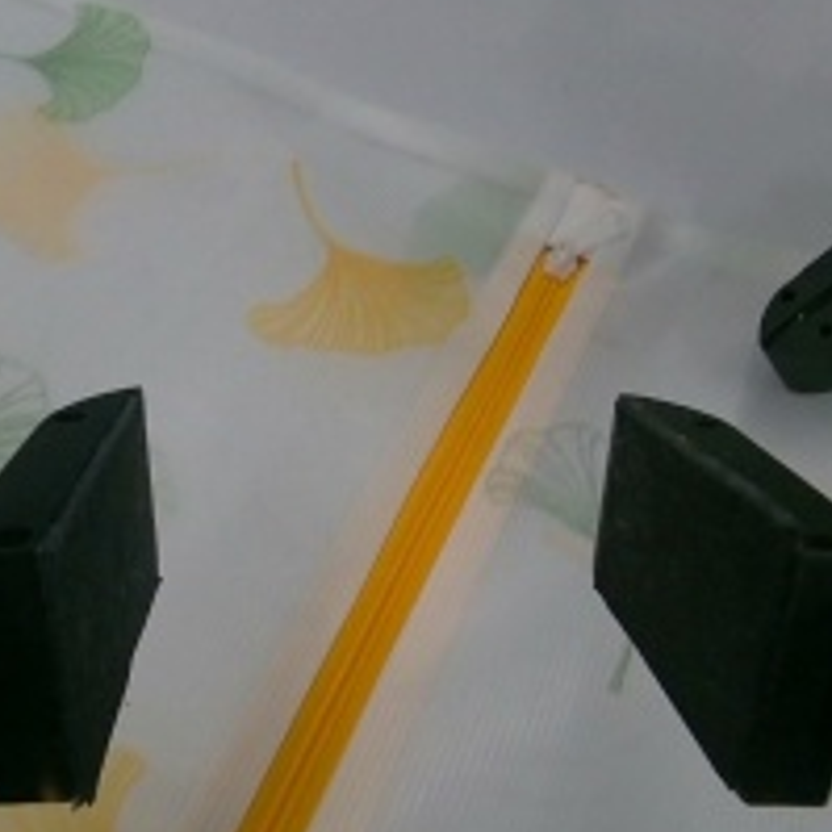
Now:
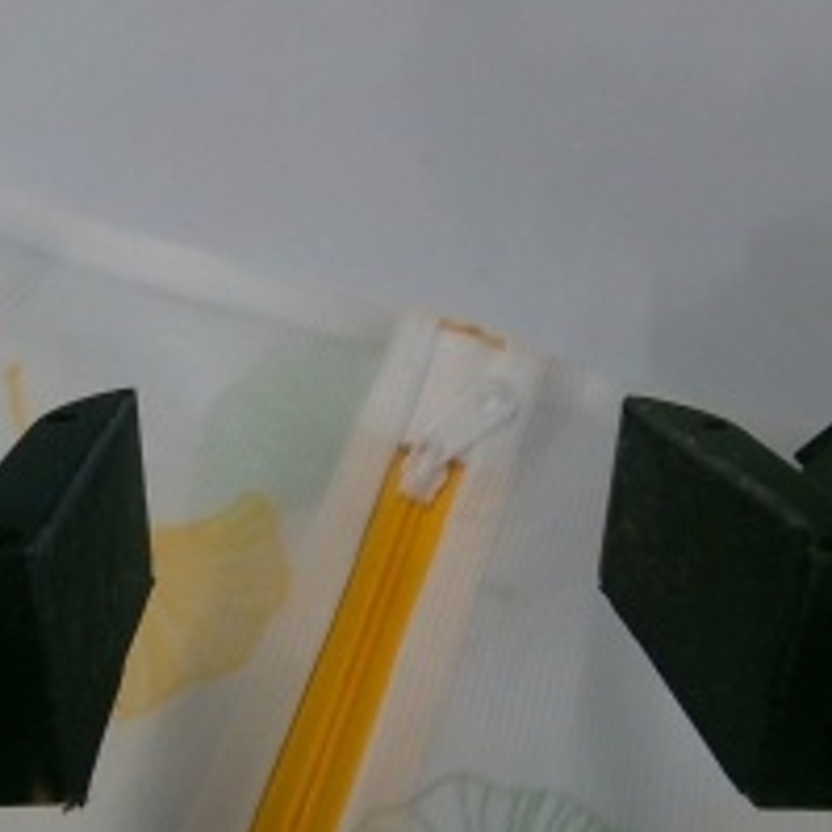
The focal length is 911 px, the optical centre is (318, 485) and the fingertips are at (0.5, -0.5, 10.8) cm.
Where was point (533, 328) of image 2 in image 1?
[639, 188]
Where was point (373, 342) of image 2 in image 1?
[527, 192]
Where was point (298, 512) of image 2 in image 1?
[476, 272]
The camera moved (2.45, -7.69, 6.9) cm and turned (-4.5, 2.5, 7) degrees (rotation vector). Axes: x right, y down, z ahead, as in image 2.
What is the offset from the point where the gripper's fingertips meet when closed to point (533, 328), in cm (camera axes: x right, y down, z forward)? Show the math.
In image 1: (639, 188)
Lens distortion: small
With the camera's turn undone = (639, 188) rotated by (4.5, -2.5, -7) degrees = (561, 76)
Disparity in y = 76 - 328 = -252 px
Pixels from centre = 76 - 485 = -409 px
Depth = (focal length × move down - pixels from centre × move ahead) / disparity = (911 × (-7.69) - (-409) × 6.9) / (-252) = (-7005.59 - (-2822.1)) / (-252) = -4183.49 / (-252) = 16.6 cm
Right of the camera = (x - centre x) × depth / focal length = (533 - 318) × 16.6 / 911 = 3.9 cm
Down from the camera = (y - centre y) × depth / focal length = (328 - 485) × 16.6 / 911 = -2.9 cm
Offset = (right, down, depth) - fingertips = (3.9, -2.9, 16.6) - (0.5, -0.5, 10.8) = (3.4, -2.4, 5.8) cm
Would the fingertips close on that exact spot? no
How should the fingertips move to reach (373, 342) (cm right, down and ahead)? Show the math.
In image 1: (527, 192)
Lens distortion: small
With the camera's turn undone = (527, 192) rotated by (4.5, -2.5, -7) degrees = (449, 92)
Disparity in y = 92 - 342 = -250 px
Pixels from centre = 92 - 485 = -393 px
Depth = (focal length × move down - pixels from centre × move ahead) / disparity = (911 × (-7.69) - (-393) × 6.9) / (-250) = (-7005.59 - (-2711.7)) / (-250) = -4293.89 / (-250) = 17.2 cm
Right of the camera = (x - centre x) × depth / focal length = (373 - 318) × 17.2 / 911 = 1.0 cm
Down from the camera = (y - centre y) × depth / focal length = (342 - 485) × 17.2 / 911 = -2.7 cm
Offset = (right, down, depth) - fingertips = (1.0, -2.7, 17.2) - (0.5, -0.5, 10.8) = (0.5, -2.2, 6.4) cm
Would the fingertips close on that exact spot? no
